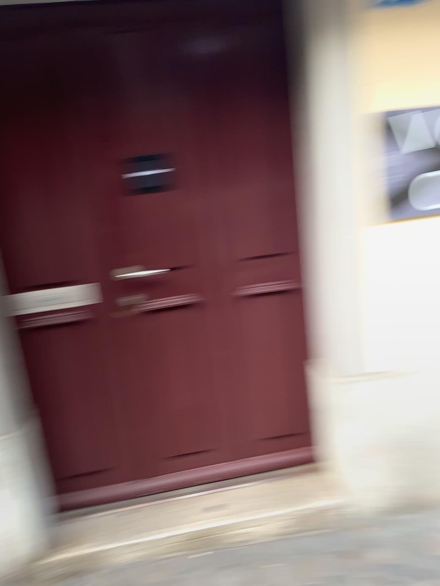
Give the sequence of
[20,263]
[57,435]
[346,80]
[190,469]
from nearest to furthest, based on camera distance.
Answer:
[346,80] < [20,263] < [57,435] < [190,469]

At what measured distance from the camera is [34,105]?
68.0 inches

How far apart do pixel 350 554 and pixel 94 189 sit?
169 centimetres

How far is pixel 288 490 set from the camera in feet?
6.61

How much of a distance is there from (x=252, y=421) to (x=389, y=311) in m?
0.76

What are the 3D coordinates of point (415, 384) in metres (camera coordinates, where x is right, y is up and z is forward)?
(0.77, -0.37, 1.95)

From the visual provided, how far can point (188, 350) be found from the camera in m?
2.02

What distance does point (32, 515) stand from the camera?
6.11 feet

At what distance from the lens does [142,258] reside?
1911mm

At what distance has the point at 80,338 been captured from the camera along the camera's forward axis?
193 centimetres

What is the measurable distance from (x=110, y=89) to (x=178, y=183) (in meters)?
0.41

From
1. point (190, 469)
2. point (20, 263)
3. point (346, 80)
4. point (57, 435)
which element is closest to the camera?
point (346, 80)

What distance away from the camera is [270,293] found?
80.0 inches

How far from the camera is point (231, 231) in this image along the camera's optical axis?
195 cm

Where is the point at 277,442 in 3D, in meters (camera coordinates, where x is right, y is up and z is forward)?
(0.25, -0.67, 2.19)

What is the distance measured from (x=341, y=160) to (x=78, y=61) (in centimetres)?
100

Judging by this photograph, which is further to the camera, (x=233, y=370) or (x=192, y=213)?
(x=233, y=370)

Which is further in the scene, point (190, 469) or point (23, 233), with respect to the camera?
point (190, 469)

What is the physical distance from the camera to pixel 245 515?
1.94 metres

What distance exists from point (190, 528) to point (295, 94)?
5.54ft

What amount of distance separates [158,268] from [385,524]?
1.40 m

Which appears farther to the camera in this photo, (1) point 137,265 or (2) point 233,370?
(2) point 233,370

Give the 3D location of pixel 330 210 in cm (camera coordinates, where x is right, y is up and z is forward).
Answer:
(40, 30, 179)
